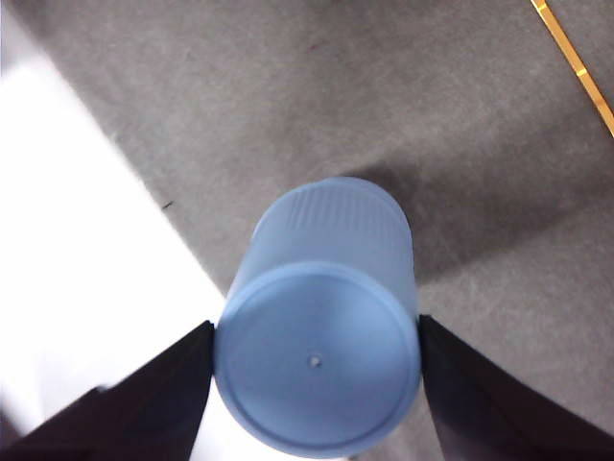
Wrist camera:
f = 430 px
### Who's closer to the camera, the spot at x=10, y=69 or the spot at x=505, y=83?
The spot at x=505, y=83.

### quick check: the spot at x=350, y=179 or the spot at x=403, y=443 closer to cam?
The spot at x=350, y=179.

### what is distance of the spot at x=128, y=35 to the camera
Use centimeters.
28.0 centimetres.

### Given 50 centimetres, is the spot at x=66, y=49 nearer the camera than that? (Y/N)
Y.

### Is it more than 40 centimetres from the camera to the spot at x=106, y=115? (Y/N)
N.

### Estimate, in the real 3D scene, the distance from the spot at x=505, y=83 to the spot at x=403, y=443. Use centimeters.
24.3 centimetres.

